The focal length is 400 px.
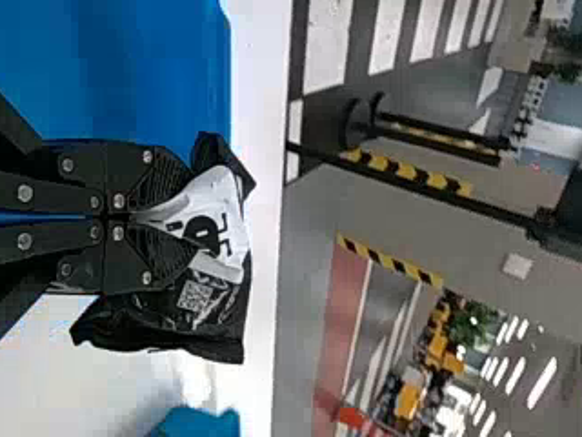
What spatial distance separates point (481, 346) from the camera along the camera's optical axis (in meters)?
10.238

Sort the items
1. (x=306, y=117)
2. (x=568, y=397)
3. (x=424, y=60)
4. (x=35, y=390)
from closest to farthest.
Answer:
(x=35, y=390) → (x=306, y=117) → (x=424, y=60) → (x=568, y=397)

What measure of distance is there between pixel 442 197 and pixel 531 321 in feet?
4.194

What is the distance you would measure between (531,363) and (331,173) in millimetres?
6814

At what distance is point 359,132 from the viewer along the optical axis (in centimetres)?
248.9

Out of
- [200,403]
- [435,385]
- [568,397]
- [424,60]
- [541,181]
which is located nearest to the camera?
[200,403]

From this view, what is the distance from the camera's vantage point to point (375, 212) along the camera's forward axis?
2.559 meters

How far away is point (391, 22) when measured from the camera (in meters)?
2.407

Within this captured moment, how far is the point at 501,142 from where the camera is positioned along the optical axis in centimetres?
224.1

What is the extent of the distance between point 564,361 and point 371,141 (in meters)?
5.225

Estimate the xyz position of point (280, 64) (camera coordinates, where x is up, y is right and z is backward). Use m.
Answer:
(0.172, -0.010, -0.440)

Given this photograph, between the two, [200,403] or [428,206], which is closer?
[200,403]

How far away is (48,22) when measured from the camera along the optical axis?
0.821 feet

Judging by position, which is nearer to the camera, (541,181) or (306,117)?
(306,117)

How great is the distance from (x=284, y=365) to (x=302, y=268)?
2.874 feet

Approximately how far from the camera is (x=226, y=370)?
587 millimetres

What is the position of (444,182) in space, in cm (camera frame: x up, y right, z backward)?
(21.0, 91.0, -226.4)

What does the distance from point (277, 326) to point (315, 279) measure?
0.445 m

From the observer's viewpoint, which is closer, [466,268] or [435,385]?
[466,268]

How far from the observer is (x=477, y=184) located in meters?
2.237

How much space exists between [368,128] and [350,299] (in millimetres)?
1911

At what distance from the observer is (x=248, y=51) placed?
0.394 m

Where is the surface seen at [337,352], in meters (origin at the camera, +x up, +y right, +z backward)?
(-1.384, 0.486, -4.046)
